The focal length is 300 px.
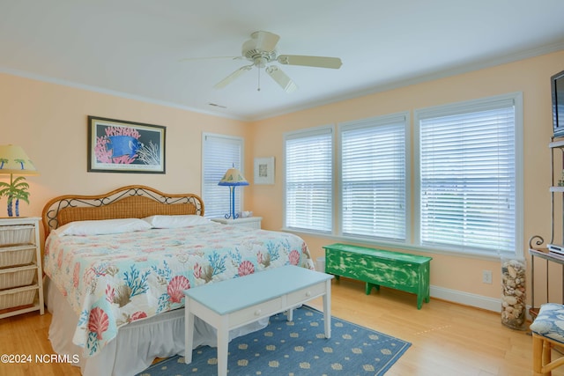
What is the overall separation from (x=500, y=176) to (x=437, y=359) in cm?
193

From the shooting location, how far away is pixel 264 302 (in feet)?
6.89

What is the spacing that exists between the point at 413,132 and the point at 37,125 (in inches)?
175

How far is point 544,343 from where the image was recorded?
1909mm

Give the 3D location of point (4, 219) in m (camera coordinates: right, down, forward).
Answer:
(-2.72, 0.31, 2.92)

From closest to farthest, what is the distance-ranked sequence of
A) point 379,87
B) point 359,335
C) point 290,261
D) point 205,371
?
1. point 205,371
2. point 359,335
3. point 290,261
4. point 379,87

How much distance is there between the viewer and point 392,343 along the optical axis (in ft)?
8.21

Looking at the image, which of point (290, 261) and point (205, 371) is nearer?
point (205, 371)

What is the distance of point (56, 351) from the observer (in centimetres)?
238

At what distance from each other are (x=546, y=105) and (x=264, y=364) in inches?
134

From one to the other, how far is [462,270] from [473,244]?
324 millimetres

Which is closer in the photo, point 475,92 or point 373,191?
point 475,92

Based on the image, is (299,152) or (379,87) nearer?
(379,87)

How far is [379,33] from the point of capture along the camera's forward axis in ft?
8.29

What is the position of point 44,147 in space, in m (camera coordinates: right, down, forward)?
(-2.79, -0.48, 3.48)

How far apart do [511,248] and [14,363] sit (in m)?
4.45

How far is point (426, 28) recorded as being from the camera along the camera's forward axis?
246 cm

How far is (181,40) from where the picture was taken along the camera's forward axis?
8.63ft

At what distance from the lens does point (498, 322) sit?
2.87 meters

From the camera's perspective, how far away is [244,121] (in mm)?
5656

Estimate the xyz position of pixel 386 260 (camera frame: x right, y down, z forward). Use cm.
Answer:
(122, 85, 348)

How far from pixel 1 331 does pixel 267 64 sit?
3591 mm

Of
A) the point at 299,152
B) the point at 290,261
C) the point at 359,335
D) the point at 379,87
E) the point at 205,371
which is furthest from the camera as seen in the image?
the point at 299,152
